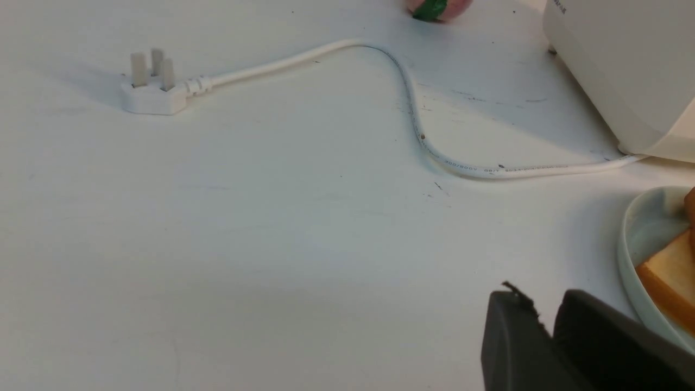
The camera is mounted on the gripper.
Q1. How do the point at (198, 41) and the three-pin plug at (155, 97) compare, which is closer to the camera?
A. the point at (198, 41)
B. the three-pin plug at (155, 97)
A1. B

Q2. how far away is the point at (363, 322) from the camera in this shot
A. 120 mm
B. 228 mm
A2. B

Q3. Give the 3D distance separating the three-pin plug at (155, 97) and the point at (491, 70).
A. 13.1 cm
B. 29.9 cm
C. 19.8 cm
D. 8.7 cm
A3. B

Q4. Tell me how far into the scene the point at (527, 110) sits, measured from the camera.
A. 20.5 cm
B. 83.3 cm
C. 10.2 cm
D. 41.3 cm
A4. D

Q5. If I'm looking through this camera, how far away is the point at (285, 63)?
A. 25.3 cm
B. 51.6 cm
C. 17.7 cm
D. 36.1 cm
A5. D

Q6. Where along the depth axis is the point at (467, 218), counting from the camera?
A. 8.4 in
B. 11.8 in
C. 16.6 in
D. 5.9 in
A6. B

